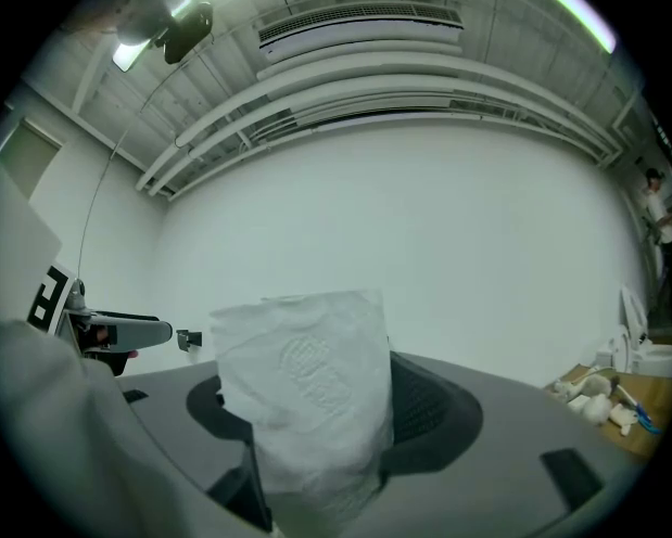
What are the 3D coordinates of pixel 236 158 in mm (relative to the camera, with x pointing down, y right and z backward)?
(-929, -840, -1105)

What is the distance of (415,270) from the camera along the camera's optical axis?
0.690 meters

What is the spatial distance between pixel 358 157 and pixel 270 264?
2.802 ft

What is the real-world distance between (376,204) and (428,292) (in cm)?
50.6

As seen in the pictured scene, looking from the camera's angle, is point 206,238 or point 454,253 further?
point 206,238

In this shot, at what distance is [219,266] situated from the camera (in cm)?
94.8

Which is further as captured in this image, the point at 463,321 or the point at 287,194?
the point at 287,194

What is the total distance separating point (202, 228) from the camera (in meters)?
1.102

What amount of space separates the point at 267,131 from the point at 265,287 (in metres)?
1.205

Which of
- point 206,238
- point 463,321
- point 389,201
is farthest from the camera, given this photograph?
point 206,238

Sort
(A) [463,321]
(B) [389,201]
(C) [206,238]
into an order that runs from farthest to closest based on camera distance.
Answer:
(C) [206,238] → (B) [389,201] → (A) [463,321]

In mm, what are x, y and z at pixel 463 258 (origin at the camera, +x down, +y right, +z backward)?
(-49, 594, -656)

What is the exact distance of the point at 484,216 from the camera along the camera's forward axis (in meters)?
0.677

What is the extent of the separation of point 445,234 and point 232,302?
119.3 cm

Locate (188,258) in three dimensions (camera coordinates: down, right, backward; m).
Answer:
(-0.084, -1.188, -1.060)

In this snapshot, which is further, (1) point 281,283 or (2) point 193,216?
(2) point 193,216

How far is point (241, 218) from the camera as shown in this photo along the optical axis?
3.310 ft

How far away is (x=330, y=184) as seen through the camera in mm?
913

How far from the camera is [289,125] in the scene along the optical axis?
1.012m

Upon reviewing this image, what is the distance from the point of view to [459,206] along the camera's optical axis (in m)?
0.721

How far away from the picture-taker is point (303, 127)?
1065mm

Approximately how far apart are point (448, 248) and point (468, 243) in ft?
0.381

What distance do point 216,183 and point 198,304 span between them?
1088 mm
